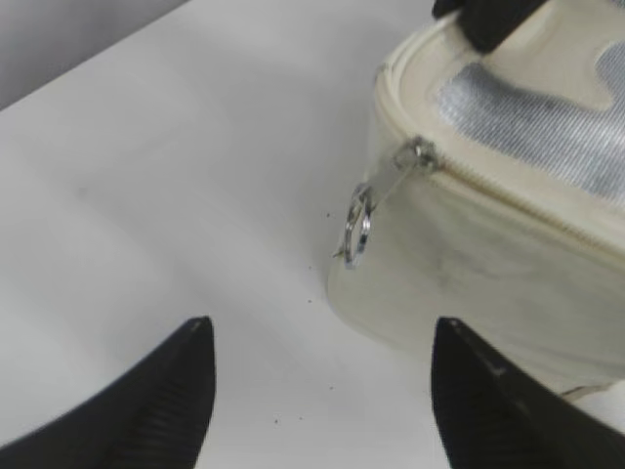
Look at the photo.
### Relative to the gripper's current aim, how far over and up or down is the bag at <486, 217>?
1) 4.7 centimeters to the left; 2.6 centimeters up
2) 4.7 centimeters to the right; 2.6 centimeters up
3) 4.7 centimeters to the right; 2.6 centimeters down
4) 4.7 centimeters to the left; 2.6 centimeters down
2) 4.7 centimeters to the right; 2.6 centimeters up

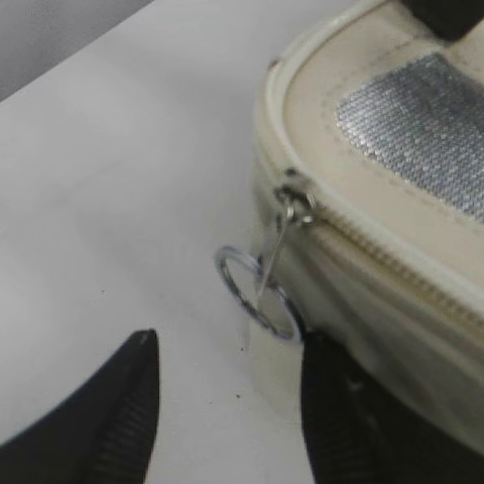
### Relative to the gripper's current aim, how far over and up or down is the bag at <397, 175>?
1) 3.2 centimeters to the left; 5.1 centimeters up
2) 3.2 centimeters to the right; 5.1 centimeters down
3) 3.2 centimeters to the left; 5.1 centimeters down
4) 3.2 centimeters to the right; 5.1 centimeters up
4) 3.2 centimeters to the right; 5.1 centimeters up

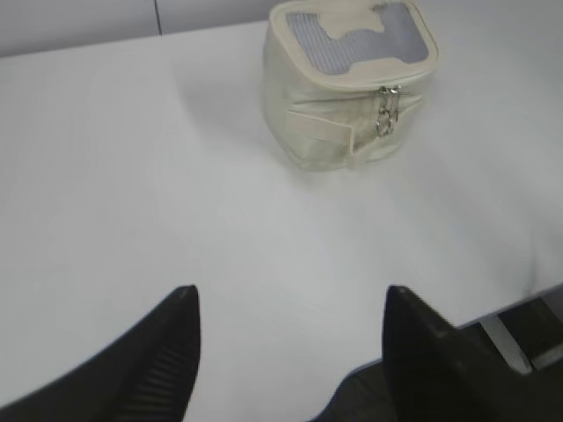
### Relative to the gripper's current aim, how far over and up or down is the bag at <348, 65>?
1) 6.4 centimeters to the right; 4.2 centimeters down
2) 6.4 centimeters to the left; 4.2 centimeters down
3) 6.4 centimeters to the right; 4.2 centimeters up
4) 6.4 centimeters to the left; 4.2 centimeters up
3) 6.4 centimeters to the right; 4.2 centimeters up

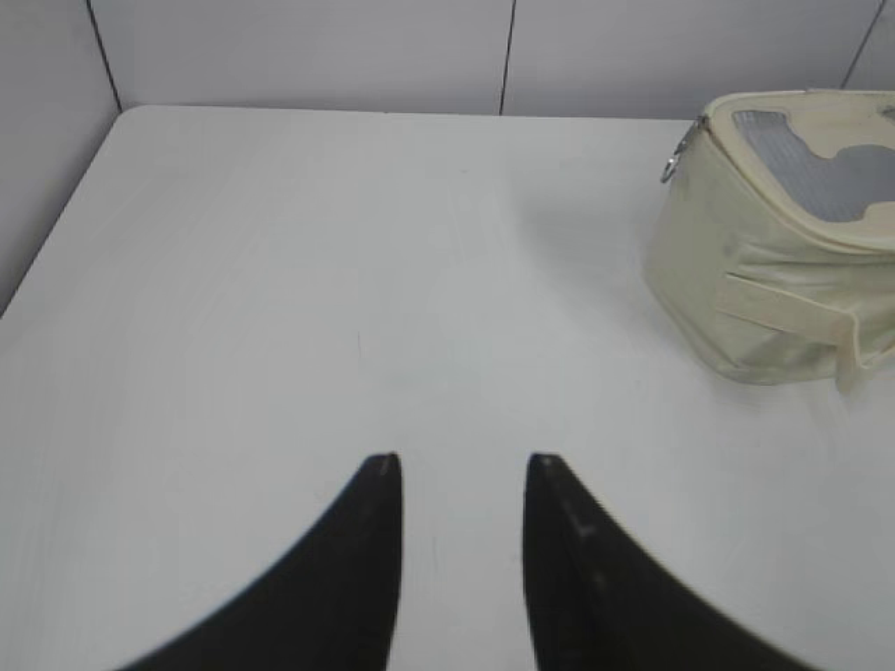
### Relative to the gripper's current aim, how far over and up or down is the zipper at <701, 122>?
1) 16.1 centimeters to the left; 3.0 centimeters up
2) 16.1 centimeters to the left; 3.0 centimeters down
3) 16.1 centimeters to the right; 3.0 centimeters down
4) 16.1 centimeters to the right; 3.0 centimeters up
4) 16.1 centimeters to the right; 3.0 centimeters up

